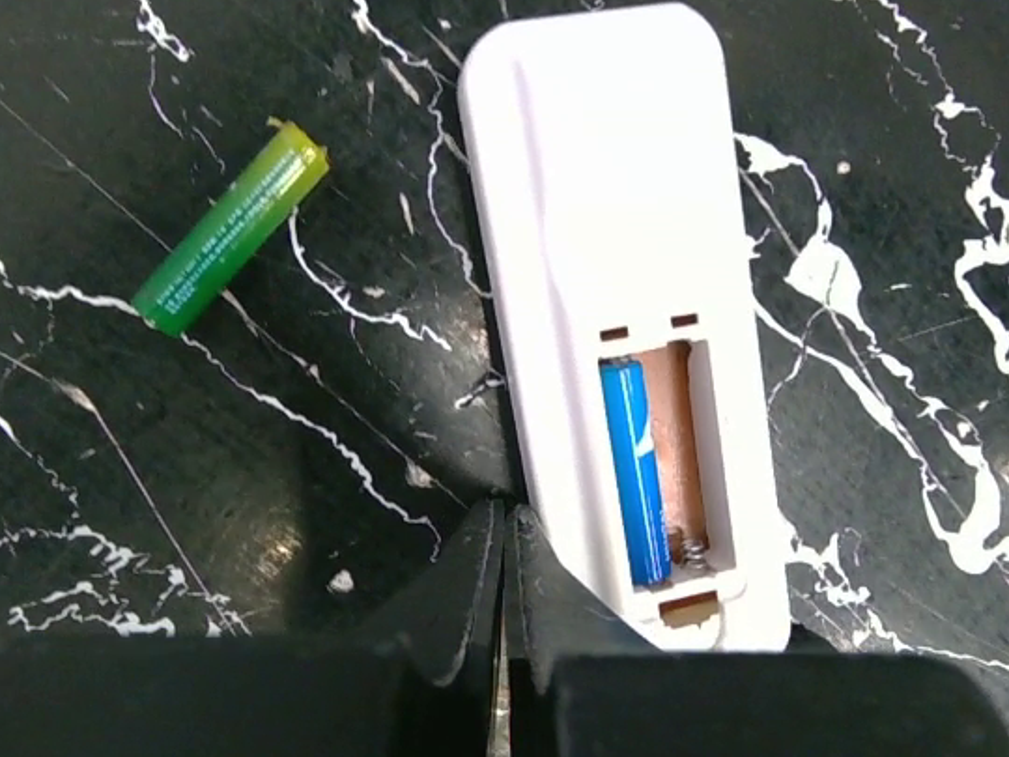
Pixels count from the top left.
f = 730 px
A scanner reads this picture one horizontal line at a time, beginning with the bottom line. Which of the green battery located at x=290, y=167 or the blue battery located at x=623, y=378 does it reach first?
the blue battery
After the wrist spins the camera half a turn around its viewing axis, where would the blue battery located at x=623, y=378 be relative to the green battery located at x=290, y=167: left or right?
left
